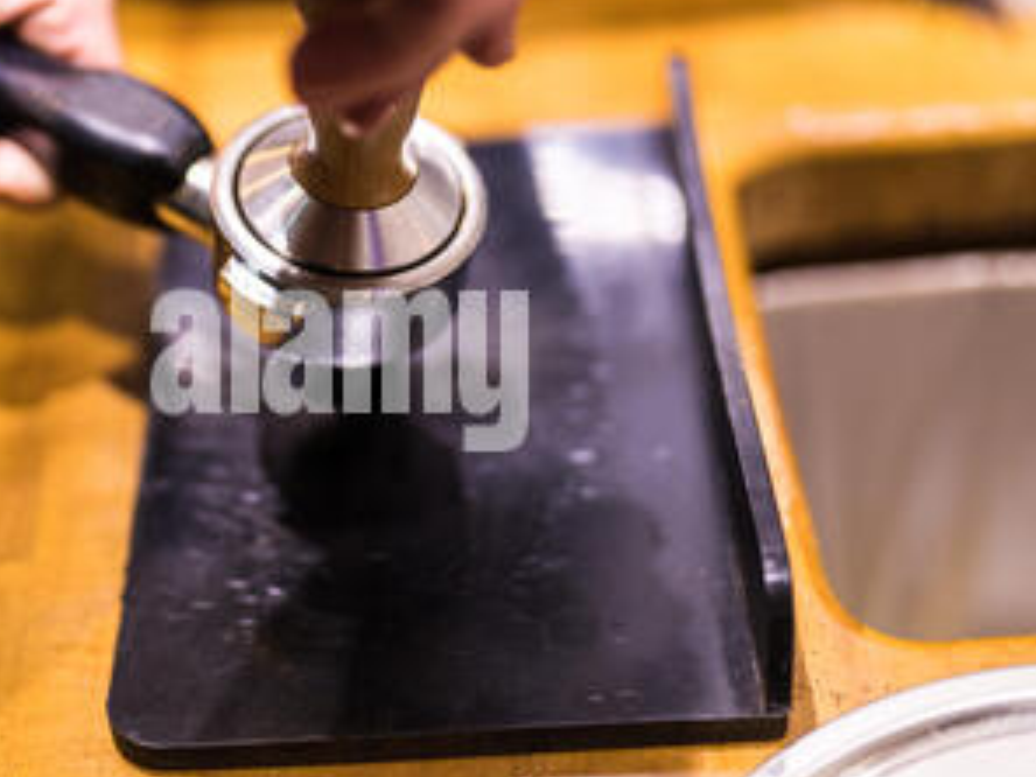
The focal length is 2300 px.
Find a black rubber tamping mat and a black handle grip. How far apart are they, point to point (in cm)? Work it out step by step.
Black rubber tamping mat: at (481, 540), depth: about 56.6 cm
Black handle grip: at (89, 124), depth: about 57.3 cm
Gap in the image plane: about 14.2 cm
Depth gap = 57.3 - 56.6 = 0.7 cm
Total distance = sqrt(gap in the image plane^2 + depth gap^2) = sqrt(14.2^2 + 0.7^2) = 14.2 cm
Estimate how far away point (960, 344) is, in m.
0.735
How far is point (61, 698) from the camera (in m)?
0.555
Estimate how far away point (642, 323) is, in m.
0.609
